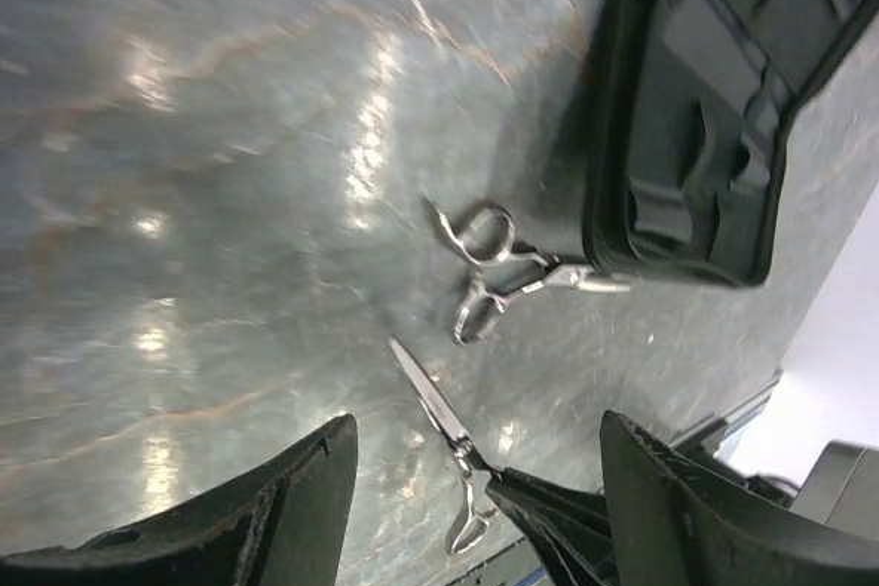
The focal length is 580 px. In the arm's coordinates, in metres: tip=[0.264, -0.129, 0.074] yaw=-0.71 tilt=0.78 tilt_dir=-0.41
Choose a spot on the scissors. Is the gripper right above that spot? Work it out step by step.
Scissors: at (469, 524)
Going straight down, the gripper lands at: (331, 309)
Gap right in the image ≈ 0.062 m
Gap up in the image ≈ -0.188 m
Image right, in the arm's axes = (cos(yaw), sin(yaw)) = (cos(-0.71), sin(-0.71)) = (0.758, -0.652)
Image up, in the arm's axes = (-sin(yaw), cos(yaw)) = (0.652, 0.758)
Move = gap right × image right + gap up × image up = 0.062 × (0.758, -0.652) + (-0.188) × (0.652, 0.758) = (-0.076, -0.183) m
Target = tip + move = (0.264, -0.129) + (-0.076, -0.183) = (0.188, -0.312) m
Length of the move = √((-0.076)² + (-0.183)²) = 0.198 m
Lined up (within 0.02 m)? 0.198 ≥ 0.02, so no
